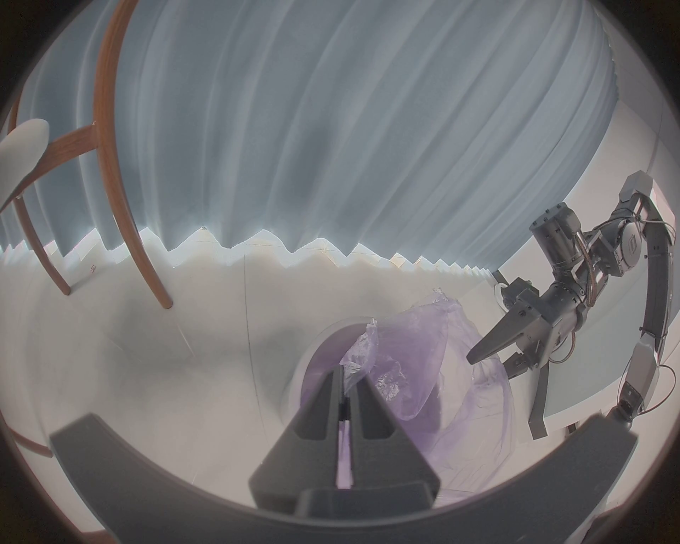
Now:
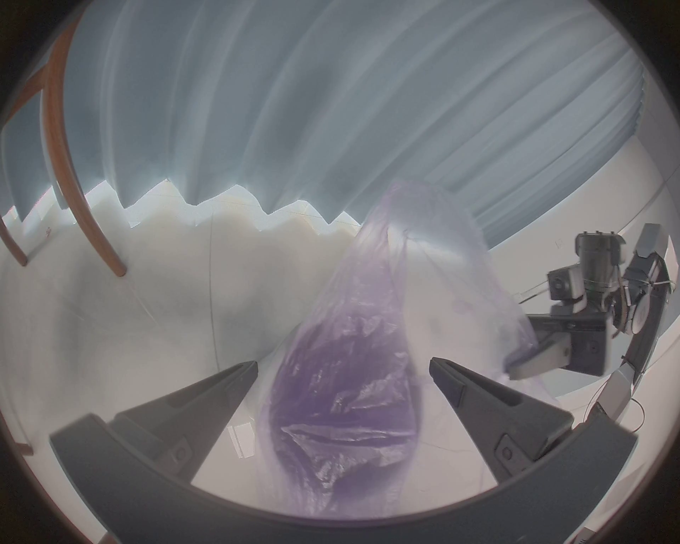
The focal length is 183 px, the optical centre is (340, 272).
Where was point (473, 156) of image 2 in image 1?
[469, 172]
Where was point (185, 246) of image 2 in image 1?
[223, 283]
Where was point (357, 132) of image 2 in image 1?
[359, 172]
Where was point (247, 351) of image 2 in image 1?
[280, 371]
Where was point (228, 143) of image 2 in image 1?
[254, 195]
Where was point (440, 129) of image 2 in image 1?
[432, 155]
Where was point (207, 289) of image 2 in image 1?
[244, 319]
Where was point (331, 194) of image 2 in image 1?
[346, 229]
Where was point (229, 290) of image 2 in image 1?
[263, 319]
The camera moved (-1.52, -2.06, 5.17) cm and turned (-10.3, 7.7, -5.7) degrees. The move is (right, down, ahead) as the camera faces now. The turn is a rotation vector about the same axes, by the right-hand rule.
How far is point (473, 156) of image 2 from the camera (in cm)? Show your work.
Match in image 1: (469, 172)
Lens distortion: too large to triangulate
Depth by eye ≈ 49.7 cm
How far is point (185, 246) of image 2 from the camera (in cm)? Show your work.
Match in image 1: (223, 283)
Lens distortion: too large to triangulate
Depth by eye ≈ 33.2 cm
